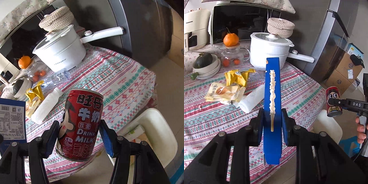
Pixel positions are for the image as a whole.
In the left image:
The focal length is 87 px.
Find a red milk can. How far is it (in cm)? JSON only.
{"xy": [81, 126], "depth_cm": 8.9}
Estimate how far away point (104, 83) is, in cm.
28.9
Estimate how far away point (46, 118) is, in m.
0.337
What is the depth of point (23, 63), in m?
0.381
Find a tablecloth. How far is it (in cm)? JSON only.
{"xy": [121, 85], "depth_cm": 25.6}
